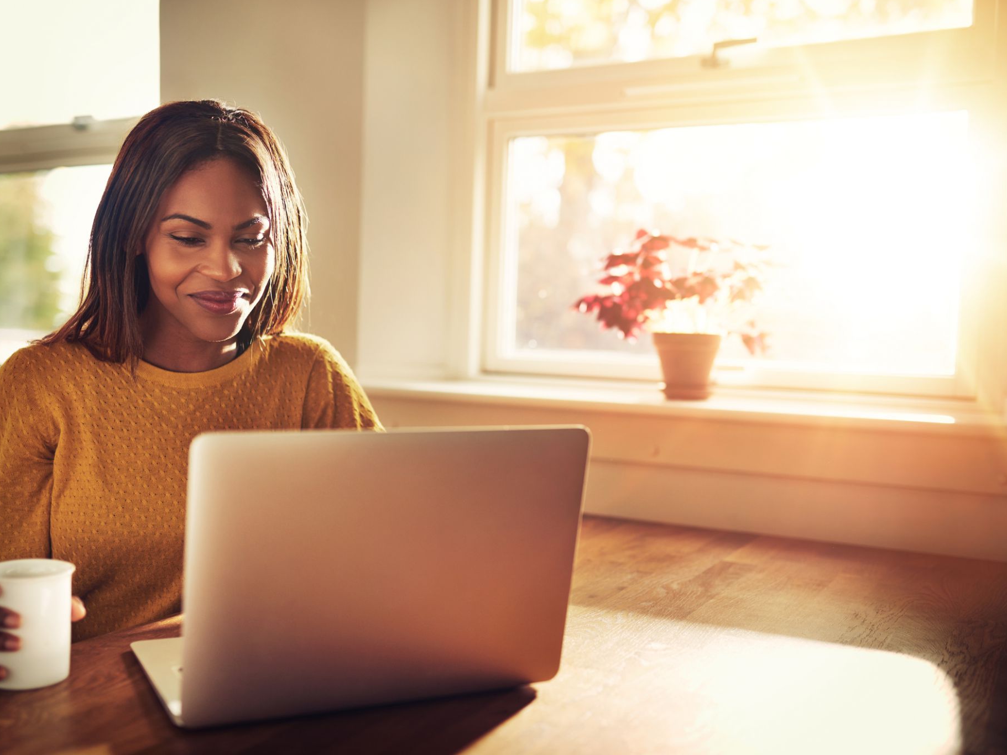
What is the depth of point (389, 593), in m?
0.694
